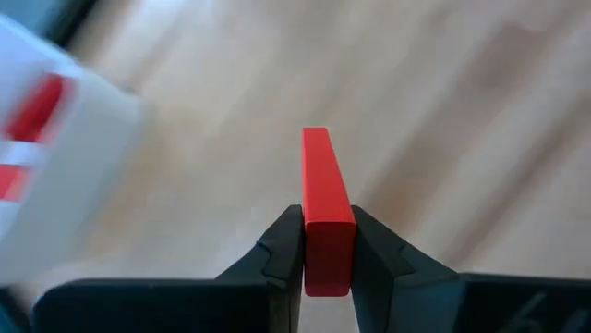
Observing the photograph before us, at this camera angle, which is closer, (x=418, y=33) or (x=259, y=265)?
(x=259, y=265)

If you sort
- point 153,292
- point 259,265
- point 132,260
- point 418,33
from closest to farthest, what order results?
point 153,292 < point 259,265 < point 418,33 < point 132,260

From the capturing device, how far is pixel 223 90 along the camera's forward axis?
10.28 inches

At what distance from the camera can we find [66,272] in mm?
277

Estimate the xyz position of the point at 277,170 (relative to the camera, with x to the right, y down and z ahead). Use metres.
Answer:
(-0.016, 0.001, 0.245)

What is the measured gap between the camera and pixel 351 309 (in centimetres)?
22.4

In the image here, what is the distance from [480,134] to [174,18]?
28.1cm

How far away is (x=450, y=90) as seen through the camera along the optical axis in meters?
0.224

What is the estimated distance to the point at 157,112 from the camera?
272 mm

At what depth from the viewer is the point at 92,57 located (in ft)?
0.958

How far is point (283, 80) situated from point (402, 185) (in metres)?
0.128

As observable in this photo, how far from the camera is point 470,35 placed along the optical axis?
0.738ft

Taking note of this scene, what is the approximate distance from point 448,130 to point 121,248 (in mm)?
292

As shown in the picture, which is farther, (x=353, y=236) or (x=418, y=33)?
(x=418, y=33)

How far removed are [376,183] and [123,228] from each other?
0.225 metres

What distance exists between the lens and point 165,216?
0.261 meters

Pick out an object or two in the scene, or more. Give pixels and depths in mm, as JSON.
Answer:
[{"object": "red bar block", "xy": [325, 203], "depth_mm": 90}]

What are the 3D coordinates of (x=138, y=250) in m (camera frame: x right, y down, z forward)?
(-0.141, 0.072, 0.264)
